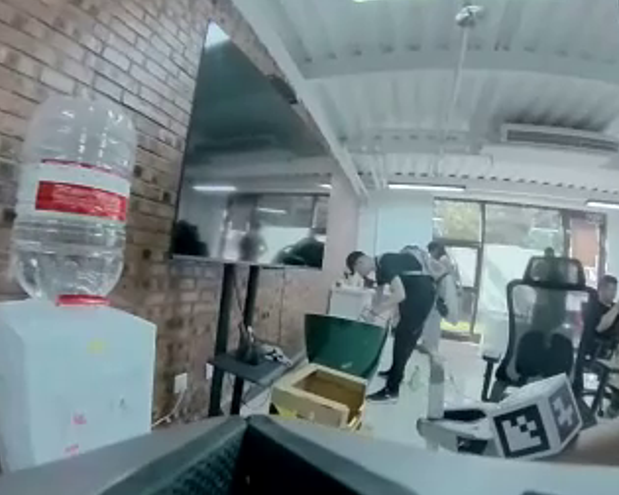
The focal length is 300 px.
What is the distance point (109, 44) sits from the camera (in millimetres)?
783

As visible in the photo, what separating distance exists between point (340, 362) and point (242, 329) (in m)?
1.608

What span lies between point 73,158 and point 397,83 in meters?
3.388

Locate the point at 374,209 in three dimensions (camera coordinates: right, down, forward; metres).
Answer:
(1.282, -0.755, 5.919)

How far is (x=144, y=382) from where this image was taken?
1.930 ft

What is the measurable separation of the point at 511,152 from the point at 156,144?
4.167m

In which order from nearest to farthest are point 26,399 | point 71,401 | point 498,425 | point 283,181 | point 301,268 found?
1. point 498,425
2. point 26,399
3. point 71,401
4. point 283,181
5. point 301,268

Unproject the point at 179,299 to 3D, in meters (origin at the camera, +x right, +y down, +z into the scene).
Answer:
(-0.597, 0.243, 1.277)

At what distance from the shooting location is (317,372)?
142.4 centimetres

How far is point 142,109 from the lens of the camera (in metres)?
0.976

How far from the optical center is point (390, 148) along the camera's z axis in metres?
4.345

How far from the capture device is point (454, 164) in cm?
509.3

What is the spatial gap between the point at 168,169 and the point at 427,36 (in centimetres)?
251.8

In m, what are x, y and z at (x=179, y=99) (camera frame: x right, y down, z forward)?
(-0.553, -0.672, 1.165)

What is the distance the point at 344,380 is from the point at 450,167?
5046 mm

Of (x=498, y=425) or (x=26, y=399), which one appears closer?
(x=498, y=425)

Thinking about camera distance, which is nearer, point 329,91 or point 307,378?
point 307,378

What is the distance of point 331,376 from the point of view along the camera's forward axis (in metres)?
1.399

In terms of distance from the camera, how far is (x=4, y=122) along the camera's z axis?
20.00 inches

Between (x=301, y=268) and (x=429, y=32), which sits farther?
(x=429, y=32)

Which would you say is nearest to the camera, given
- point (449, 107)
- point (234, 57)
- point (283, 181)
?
point (234, 57)

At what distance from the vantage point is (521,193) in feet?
16.989

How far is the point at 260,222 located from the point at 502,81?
3.109m
